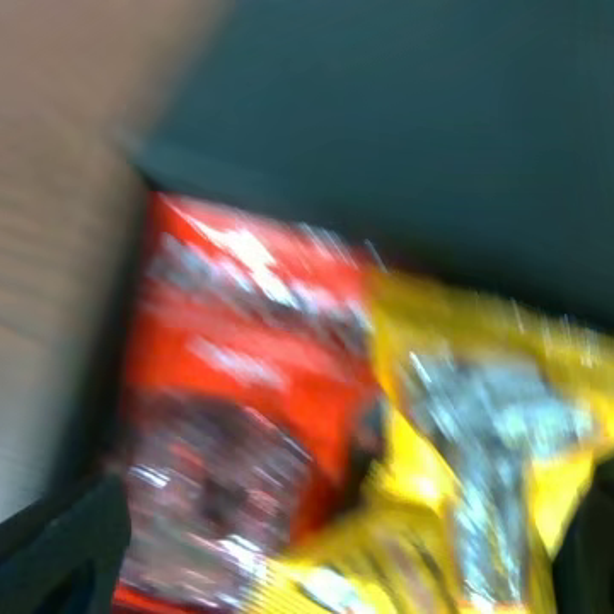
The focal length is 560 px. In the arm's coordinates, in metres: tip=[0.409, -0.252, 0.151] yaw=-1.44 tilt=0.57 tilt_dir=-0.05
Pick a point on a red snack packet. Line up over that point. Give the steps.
Red snack packet: at (251, 386)
Spot straight below the gripper: (312, 429)
Gap right in the image ≈ -0.022 m
Gap up in the image ≈ 0.015 m
Image right, in the arm's axes = (cos(yaw), sin(yaw)) = (cos(-1.44), sin(-1.44)) = (0.130, -0.991)
Image up, in the arm's axes = (-sin(yaw), cos(yaw)) = (0.991, 0.130)
Move = gap right × image right + gap up × image up = -0.022 × (0.130, -0.991) + 0.015 × (0.991, 0.130) = (0.012, 0.024) m
Goal = tip + move = (0.409, -0.252) + (0.012, 0.024) = (0.421, -0.228) m
Distance to move = √(0.012² + 0.024²) = 0.027 m
Lined up to begin with (within 0.02 m)? 0.027 ≥ 0.02, so no
